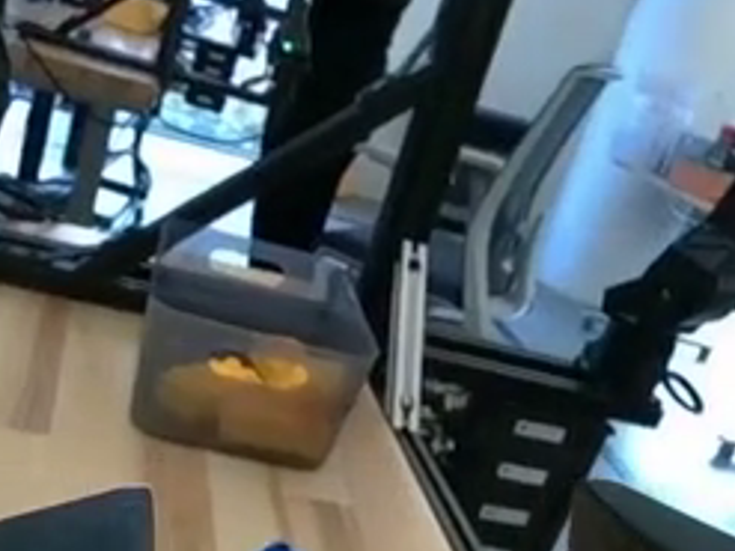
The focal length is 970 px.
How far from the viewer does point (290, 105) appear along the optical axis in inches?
86.31

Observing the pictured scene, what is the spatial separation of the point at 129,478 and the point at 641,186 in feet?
13.63

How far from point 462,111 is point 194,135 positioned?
2.81m

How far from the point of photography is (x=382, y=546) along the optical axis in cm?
52.9

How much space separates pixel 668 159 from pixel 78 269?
13.198ft

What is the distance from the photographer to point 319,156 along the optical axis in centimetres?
72.8

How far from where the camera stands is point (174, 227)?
708mm

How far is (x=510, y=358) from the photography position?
33.83 inches

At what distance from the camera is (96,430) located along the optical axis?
54.2 centimetres

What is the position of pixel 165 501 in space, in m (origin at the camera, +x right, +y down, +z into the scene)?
(-0.108, 0.120, 0.497)

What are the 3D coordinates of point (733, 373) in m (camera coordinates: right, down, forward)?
(1.455, 0.403, 3.993)

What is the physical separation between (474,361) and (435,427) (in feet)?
0.21

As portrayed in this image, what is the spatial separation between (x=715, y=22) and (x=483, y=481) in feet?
13.79

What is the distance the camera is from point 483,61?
735 millimetres

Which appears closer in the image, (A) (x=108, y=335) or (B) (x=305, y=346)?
(B) (x=305, y=346)

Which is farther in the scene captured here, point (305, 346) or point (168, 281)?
point (168, 281)

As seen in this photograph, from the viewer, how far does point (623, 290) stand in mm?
869

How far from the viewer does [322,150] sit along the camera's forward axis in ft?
2.39

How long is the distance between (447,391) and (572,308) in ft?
12.04

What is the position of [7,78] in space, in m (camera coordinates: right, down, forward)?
(-0.254, -0.138, 0.670)
